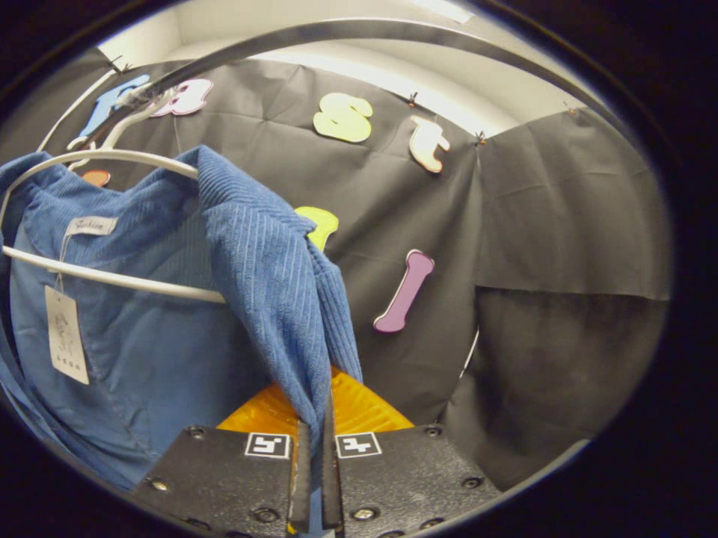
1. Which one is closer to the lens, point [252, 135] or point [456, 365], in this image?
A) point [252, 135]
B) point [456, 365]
A) point [252, 135]
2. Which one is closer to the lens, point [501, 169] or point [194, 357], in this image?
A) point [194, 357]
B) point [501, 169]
A) point [194, 357]
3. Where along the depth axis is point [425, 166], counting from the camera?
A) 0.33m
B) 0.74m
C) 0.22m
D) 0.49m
B) 0.74m
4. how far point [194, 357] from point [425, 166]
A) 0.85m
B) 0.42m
A) 0.85m
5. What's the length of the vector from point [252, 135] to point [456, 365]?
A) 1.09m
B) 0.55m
A) 1.09m
